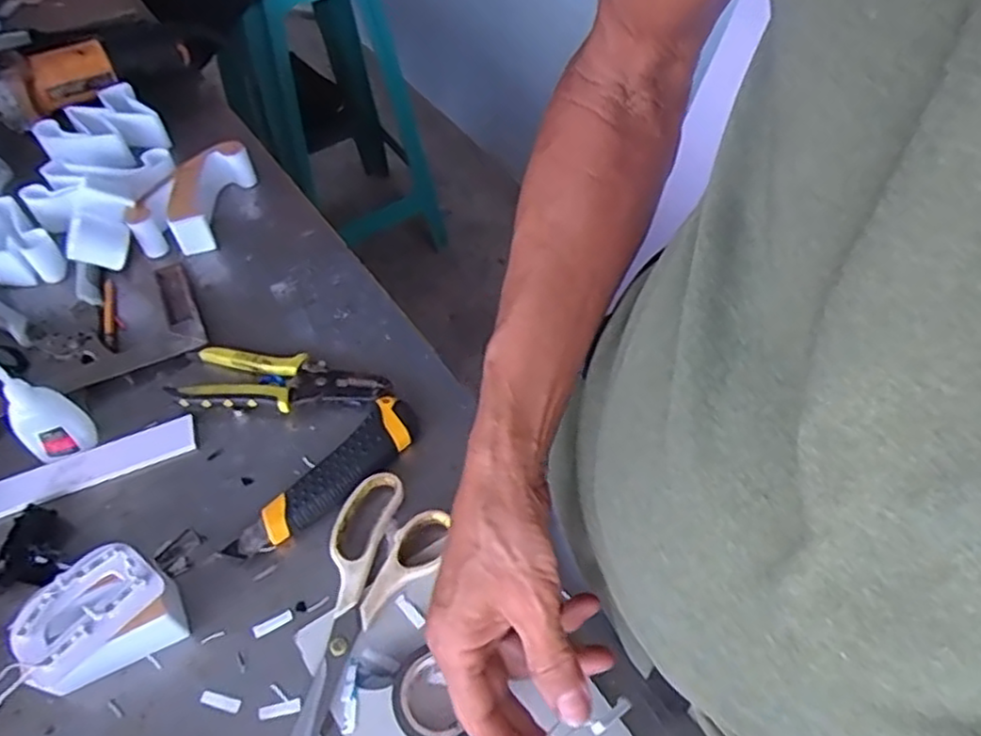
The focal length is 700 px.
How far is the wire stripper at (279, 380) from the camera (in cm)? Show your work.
Opposite edges: (165, 387), (376, 400)
True size parallel to the image plane ≈ 17.0 cm
Size in pixels = √((376 - 165)² + (400 - 387)²) = 211 px
Distance from the camera = focal length · true size / size in pixels = 700 · 17.0 / 211 = 56.4 cm
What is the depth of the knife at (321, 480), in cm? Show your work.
Opposite edges: (242, 559), (406, 404)
True size parallel to the image plane ≈ 16.4 cm
Size in pixels = √((406 - 242)² + (559 - 404)²) = 226 px
Distance from the camera = focal length · true size / size in pixels = 700 · 16.4 / 226 = 50.8 cm
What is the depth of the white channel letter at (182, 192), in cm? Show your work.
Opposite edges: (143, 253), (251, 162)
True size parallel to the image plane ≈ 13.8 cm
Size in pixels = √((251 - 143)² + (253 - 162)²) = 141 px
Distance from the camera = focal length · true size / size in pixels = 700 · 13.8 / 141 = 68.5 cm
